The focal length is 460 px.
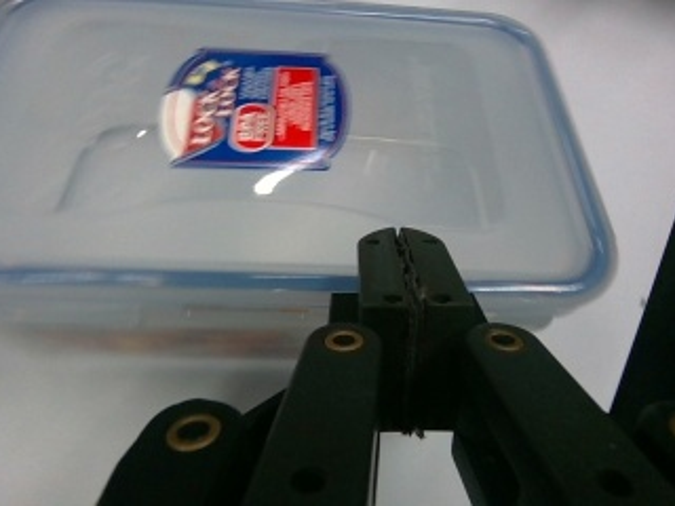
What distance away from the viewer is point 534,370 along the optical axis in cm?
6.6

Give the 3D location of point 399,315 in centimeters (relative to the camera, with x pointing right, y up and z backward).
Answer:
(1.1, -1.1, -8.1)

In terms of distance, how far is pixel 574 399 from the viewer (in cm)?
5.9

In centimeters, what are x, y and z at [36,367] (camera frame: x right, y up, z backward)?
(-10.8, -4.2, -16.7)

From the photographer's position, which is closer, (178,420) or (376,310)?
(178,420)

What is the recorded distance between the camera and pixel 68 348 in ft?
0.563

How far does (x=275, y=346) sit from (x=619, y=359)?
135mm

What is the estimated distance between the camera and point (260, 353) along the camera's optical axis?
6.85 inches

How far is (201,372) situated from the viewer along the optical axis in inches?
6.66

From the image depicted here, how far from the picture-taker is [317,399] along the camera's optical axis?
61mm

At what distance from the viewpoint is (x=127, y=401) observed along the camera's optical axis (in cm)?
16.3

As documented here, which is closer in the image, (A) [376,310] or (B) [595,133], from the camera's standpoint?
(A) [376,310]

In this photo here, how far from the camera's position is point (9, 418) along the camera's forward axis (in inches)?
6.20

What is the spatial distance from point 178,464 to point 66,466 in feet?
0.422

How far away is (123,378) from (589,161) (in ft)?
0.776

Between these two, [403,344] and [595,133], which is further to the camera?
[595,133]

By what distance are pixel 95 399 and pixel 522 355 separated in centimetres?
15.1

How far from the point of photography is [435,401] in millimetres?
83

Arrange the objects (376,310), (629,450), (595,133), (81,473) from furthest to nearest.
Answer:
(595,133)
(81,473)
(376,310)
(629,450)

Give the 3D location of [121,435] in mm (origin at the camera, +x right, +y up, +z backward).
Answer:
(-73, -62, -157)

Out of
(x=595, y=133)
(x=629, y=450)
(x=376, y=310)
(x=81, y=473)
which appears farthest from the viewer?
(x=595, y=133)

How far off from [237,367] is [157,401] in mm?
29
